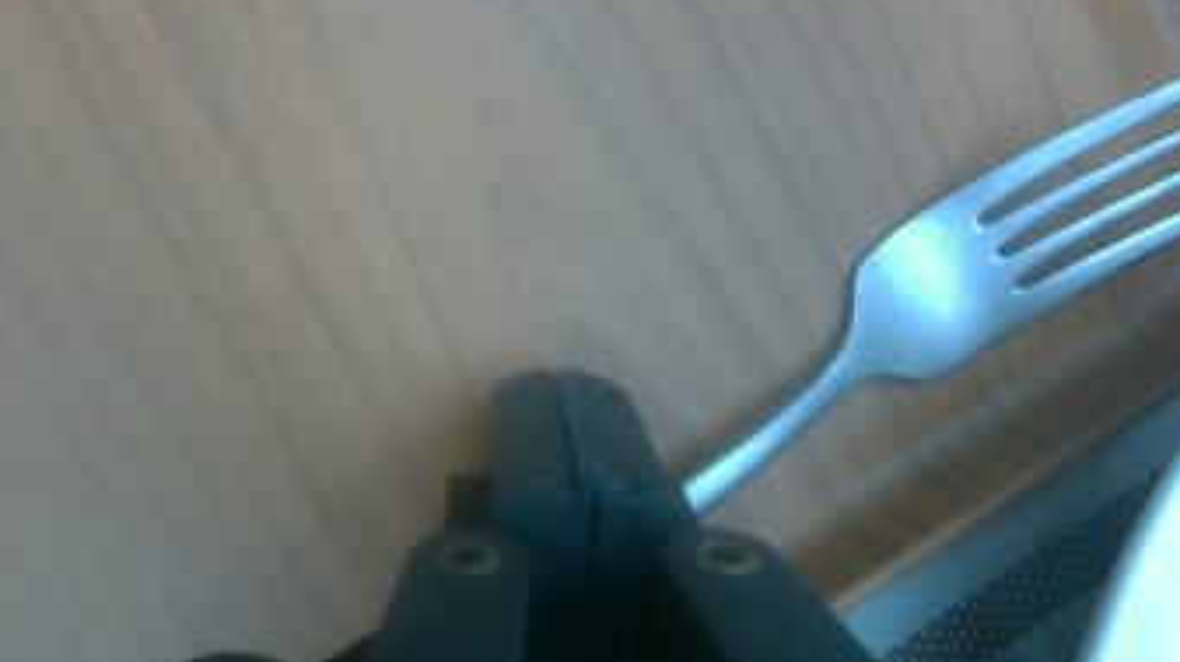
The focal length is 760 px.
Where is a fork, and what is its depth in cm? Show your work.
Pixel: (954, 285)
Opposite edges: (920, 215), (994, 343)
Size in the image = sqrt((994 - 920)^2 + (343 - 215)^2) = 148 px
Actual size ≈ 2.5 cm
Distance from the camera = focal length * actual size / size in the image = 760 * 2.5 / 148 = 12.8 cm
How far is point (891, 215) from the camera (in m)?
0.120
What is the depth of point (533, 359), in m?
0.114
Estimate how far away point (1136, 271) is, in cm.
12.6
